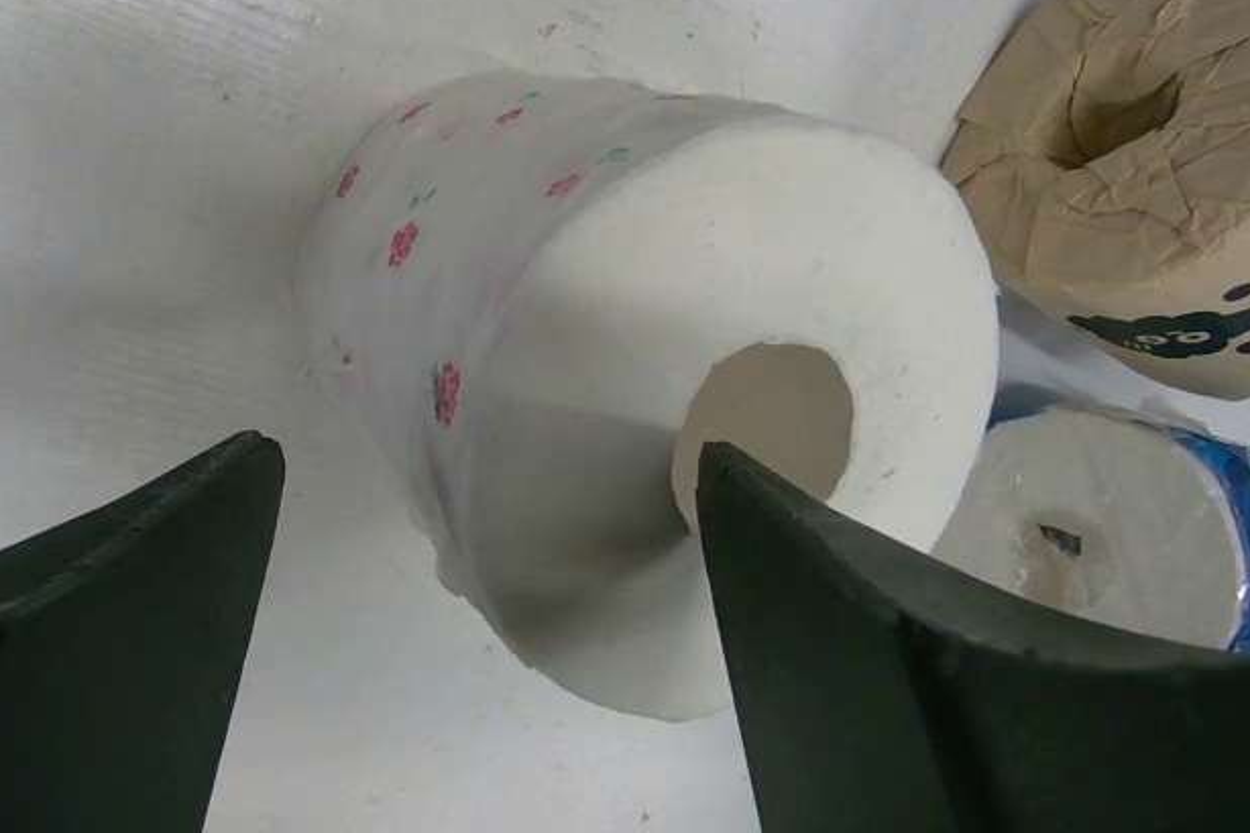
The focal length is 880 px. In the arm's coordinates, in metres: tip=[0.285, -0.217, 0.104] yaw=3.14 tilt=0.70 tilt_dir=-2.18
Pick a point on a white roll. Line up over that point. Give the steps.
White roll: pixel (593, 243)
Going straight down, the gripper lands at: (483, 455)
Error right in the image ≈ 0.008 m
Error up in the image ≈ 0.039 m
Image right, in the arm's axes = (cos(yaw), sin(yaw)) = (cos(3.14), sin(3.14)) = (-1.000, 0.002)
Image up, in the arm's axes = (-sin(yaw), cos(yaw)) = (-0.002, -1.000)
Move = error right × image right + error up × image up = 0.008 × (-1.000, 0.002) + 0.039 × (-0.002, -1.000) = (-0.008, -0.039) m
Target = tip + move = (0.285, -0.217) + (-0.008, -0.039) = (0.277, -0.256) m
Distance to move = √((-0.008)² + (-0.039)²) = 0.040 m
Lined up to begin with (within 0.02 m)? 0.040 ≥ 0.02, so no
